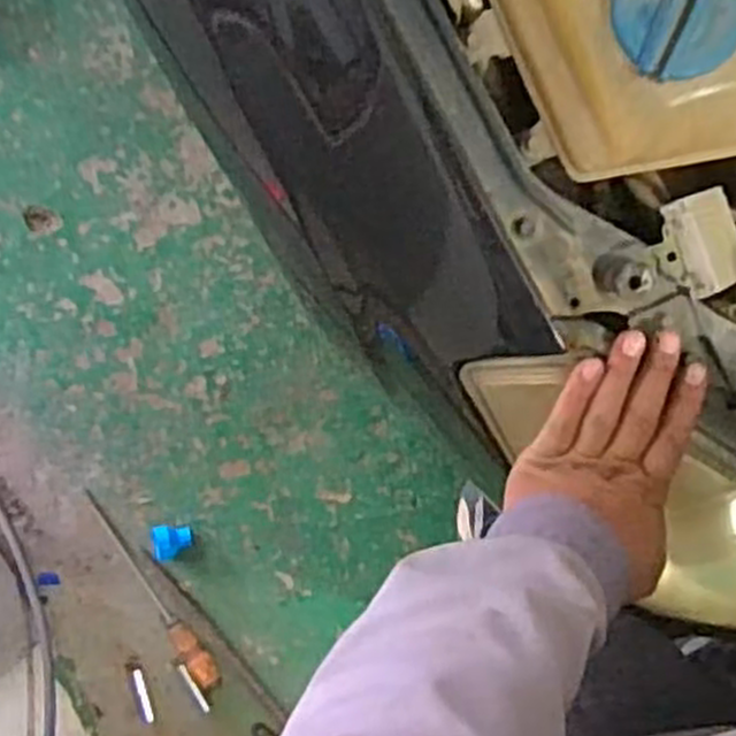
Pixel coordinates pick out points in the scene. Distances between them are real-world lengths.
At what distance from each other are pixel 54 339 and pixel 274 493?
1.283ft

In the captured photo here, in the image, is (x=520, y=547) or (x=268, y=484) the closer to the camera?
(x=520, y=547)

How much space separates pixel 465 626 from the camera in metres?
0.404

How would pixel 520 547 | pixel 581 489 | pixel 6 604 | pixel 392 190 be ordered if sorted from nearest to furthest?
pixel 520 547 → pixel 581 489 → pixel 392 190 → pixel 6 604

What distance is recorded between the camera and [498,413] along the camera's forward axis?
23.87 inches

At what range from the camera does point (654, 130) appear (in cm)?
54.7

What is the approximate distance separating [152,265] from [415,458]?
1.547 ft

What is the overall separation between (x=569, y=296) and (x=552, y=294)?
1.1 centimetres

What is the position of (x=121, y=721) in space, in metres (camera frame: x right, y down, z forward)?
(-0.369, 0.529, 1.319)

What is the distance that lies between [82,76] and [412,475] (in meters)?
0.746

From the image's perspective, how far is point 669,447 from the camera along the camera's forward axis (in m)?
0.561

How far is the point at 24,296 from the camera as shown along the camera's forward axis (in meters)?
1.306

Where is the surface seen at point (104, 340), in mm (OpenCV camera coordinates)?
(-385, -39, 1307)

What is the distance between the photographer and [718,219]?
0.602 m

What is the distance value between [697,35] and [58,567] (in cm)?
112.0

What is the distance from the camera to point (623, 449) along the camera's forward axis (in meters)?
0.556

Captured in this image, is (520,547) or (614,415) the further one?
(614,415)

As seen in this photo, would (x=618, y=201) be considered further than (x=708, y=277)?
Yes

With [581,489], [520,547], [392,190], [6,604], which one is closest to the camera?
[520,547]

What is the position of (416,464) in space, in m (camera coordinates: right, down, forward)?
(0.070, 0.140, 1.314)

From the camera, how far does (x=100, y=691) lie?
1.317 metres

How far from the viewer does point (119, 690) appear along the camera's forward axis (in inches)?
51.94

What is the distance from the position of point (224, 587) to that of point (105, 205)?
1.919 feet
